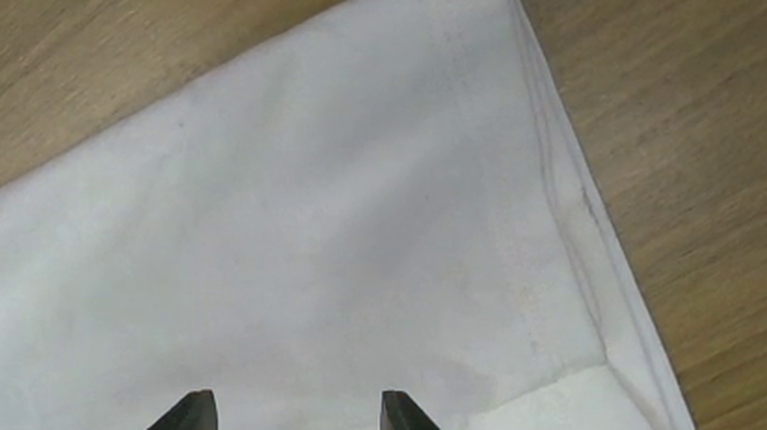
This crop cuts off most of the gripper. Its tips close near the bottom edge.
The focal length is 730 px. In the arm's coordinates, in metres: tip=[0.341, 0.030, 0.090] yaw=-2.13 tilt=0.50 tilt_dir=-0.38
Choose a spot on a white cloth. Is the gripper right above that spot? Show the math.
White cloth: pixel (360, 215)
Spot straight below the gripper: (328, 287)
Error right in the picture ≈ 0.010 m
Error up in the picture ≈ 0.022 m
Picture right, in the arm's axes = (cos(yaw), sin(yaw)) = (cos(-2.13), sin(-2.13)) = (-0.531, -0.848)
Picture up, in the arm's axes = (-sin(yaw), cos(yaw)) = (0.848, -0.531)
Move = error right × picture right + error up × picture up = 0.010 × (-0.531, -0.848) + 0.022 × (0.848, -0.531) = (0.013, -0.020) m
New position = tip + move = (0.341, 0.030) + (0.013, -0.020) = (0.354, 0.010) m
Length of the move = √(0.013² + (-0.020)²) = 0.024 m
Lined up (within 0.02 m)? 0.024 ≥ 0.02, so no
